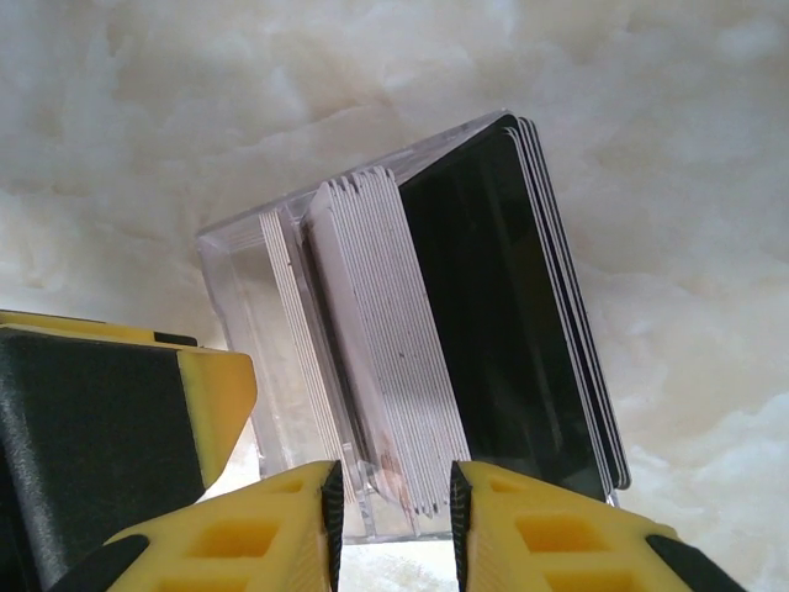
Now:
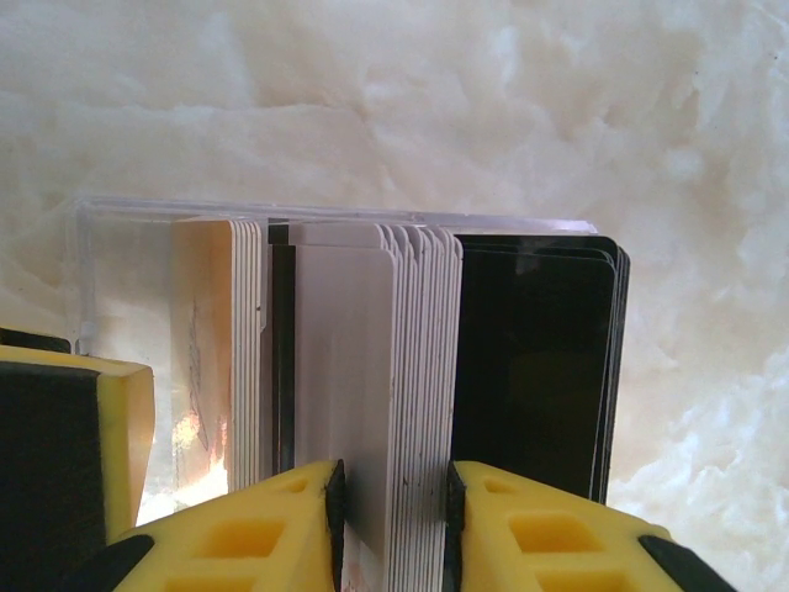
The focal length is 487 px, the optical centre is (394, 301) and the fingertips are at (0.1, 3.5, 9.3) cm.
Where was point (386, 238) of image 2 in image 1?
[331, 187]
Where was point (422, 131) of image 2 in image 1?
[436, 100]
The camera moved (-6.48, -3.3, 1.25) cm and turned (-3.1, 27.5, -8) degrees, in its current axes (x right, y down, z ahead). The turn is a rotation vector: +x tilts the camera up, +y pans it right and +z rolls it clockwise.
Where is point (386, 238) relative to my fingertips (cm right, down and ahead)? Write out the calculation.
Same point in image 1: (331, 187)
Lens distortion: small
With the camera's turn undone = (331, 187) rotated by (3.1, -27.5, 8) degrees = (76, 104)
Disparity in x = 76 − 386 = -310 px
Pixels from centre = 76 − 394 = -318 px
Depth = (focal length × move right − pixels from centre × move ahead) / disparity = (487 × (-6.48) − (-318) × 1.25) / (-310) = (-3155.76 − (-397.5)) / (-310) = -2758.26 / (-310) = 8.9 cm
Right of the camera = (x − centre x) × depth / focal length = (386 − 394) × 8.9 / 487 = -0.1 cm
Down from the camera = (y − centre y) × depth / focal length = (238 − 301) × 8.9 / 487 = -1.2 cm
From the fingertips = (right, down, depth) − fingertips = (-0.1, -1.2, 8.9) − (0.1, 3.5, 9.3) = (-0.2, -4.7, -0.4) cm
Is that point where the fingertips would close? no
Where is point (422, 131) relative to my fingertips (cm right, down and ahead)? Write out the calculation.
Same point in image 1: (436, 100)
Lens distortion: small
With the camera's turn undone = (436, 100) rotated by (3.1, -27.5, 8) degrees = (224, 45)
Disparity in x = 224 − 422 = -198 px
Pixels from centre = 224 − 394 = -170 px
Depth = (focal length × move right − pixels from centre × move ahead) / disparity = (487 × (-6.48) − (-170) × 1.25) / (-198) = (-3155.76 − (-212.5)) / (-198) = -2943.26 / (-198) = 14.9 cm
Right of the camera = (x − centre x) × depth / focal length = (422 − 394) × 14.9 / 487 = 0.9 cm
Down from the camera = (y − centre y) × depth / focal length = (131 − 301) × 14.9 / 487 = -5.2 cm
From the fingertips = (right, down, depth) − fingertips = (0.9, -5.2, 14.9) − (0.1, 3.5, 9.3) = (0.8, -8.7, 5.6) cm
Is that point where the fingertips would close? no
